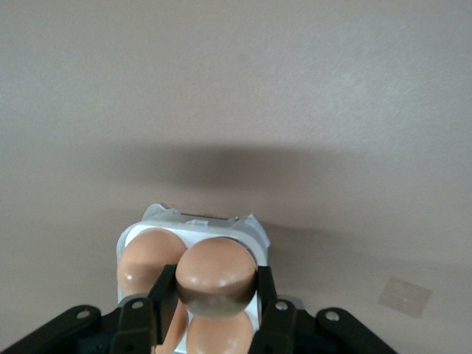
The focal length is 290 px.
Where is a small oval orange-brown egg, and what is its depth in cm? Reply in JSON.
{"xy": [156, 247], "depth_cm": 17.2}
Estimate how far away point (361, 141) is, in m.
0.19
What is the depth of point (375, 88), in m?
0.18
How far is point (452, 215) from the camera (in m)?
0.18
